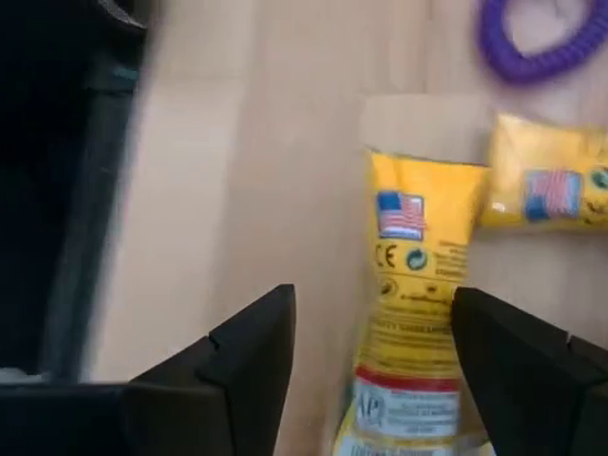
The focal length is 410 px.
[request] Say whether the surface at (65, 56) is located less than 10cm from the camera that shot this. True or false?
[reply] false
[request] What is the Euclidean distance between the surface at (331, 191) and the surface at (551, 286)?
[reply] about 7.6cm
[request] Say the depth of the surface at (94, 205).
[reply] about 16.6cm
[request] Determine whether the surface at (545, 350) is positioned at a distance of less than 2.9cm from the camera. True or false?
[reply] false
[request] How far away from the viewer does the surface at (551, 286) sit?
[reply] about 11.9cm
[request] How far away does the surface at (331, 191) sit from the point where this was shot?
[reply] about 14.2cm
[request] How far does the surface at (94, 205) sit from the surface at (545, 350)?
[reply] about 16.1cm
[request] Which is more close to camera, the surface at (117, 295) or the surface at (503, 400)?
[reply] the surface at (503, 400)
